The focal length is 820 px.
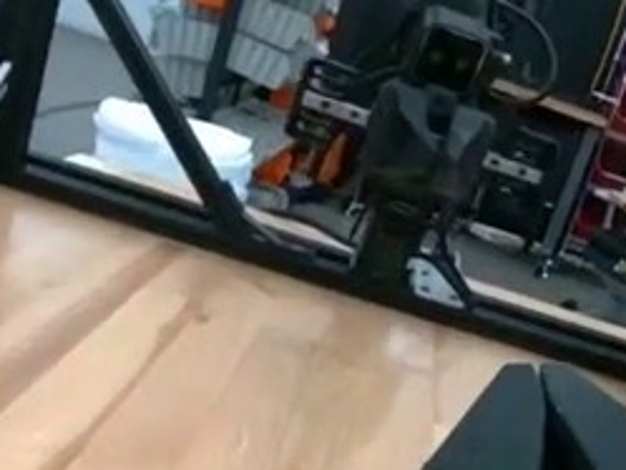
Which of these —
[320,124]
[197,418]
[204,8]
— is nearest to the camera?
[197,418]

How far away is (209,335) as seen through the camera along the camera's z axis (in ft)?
1.977

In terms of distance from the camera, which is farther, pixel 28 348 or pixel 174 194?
pixel 174 194

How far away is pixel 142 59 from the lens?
2.451 ft

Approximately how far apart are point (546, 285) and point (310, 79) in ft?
9.774

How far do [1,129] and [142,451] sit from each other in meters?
0.424

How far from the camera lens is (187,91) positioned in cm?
284.3

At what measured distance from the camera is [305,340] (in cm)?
63.8

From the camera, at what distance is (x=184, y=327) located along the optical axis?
60.0 cm

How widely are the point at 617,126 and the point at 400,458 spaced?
387.1 centimetres

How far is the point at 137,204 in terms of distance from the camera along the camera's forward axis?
0.788 m

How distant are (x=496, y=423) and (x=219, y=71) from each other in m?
2.828

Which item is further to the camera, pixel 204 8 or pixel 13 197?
pixel 204 8

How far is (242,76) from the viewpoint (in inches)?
113.56

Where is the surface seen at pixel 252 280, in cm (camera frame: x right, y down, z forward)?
(-5.0, 4.0, 73.4)

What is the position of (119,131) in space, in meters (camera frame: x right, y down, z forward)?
(-0.522, -0.284, 2.389)

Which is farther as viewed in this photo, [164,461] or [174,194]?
[174,194]

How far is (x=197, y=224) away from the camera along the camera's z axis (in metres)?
0.780

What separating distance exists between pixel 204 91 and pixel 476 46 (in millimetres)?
2346

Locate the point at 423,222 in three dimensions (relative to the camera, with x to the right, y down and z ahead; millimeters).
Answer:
(103, -11, 750)

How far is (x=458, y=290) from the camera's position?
2.574 feet

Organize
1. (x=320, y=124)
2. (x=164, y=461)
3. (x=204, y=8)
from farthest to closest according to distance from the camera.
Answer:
(x=204, y=8)
(x=320, y=124)
(x=164, y=461)

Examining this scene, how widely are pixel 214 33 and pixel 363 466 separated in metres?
2.443
